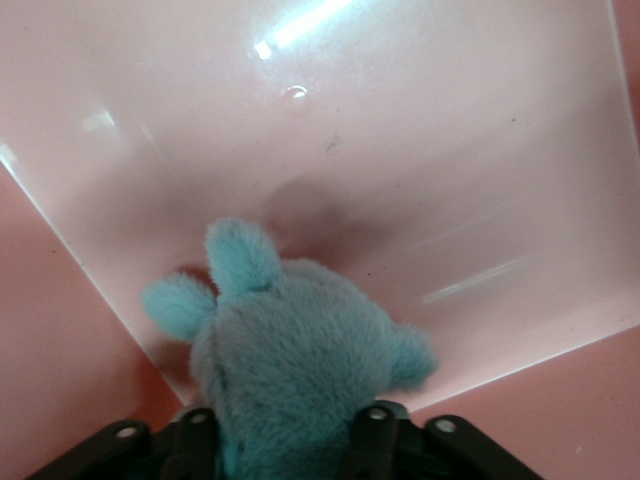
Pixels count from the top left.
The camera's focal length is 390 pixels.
(1) What's the range from the camera to the teal plush at pixel x=296, y=386? Measure in inches. A rough figure will do.
Solution: 4 inches
(2) What's the distance between the spot at pixel x=167, y=325 and the spot at pixel x=239, y=192? Measure in inches. A rough figure will do.
Solution: 2 inches
(3) Determine whether the spot at pixel x=296, y=341 or the spot at pixel x=138, y=209 is closer to the camera.
Solution: The spot at pixel x=296, y=341
(4) The spot at pixel x=311, y=271 is how far from the camera? Measure in inches. A rough figure will do.
Solution: 6 inches
(5) How far from the camera would you say the spot at pixel x=499, y=25 is? Measure in inches. A rough figure will do.
Solution: 5 inches
(6) Would you say the spot at pixel x=239, y=192 or the spot at pixel x=456, y=348 is farther from the camera?
Solution: The spot at pixel x=456, y=348
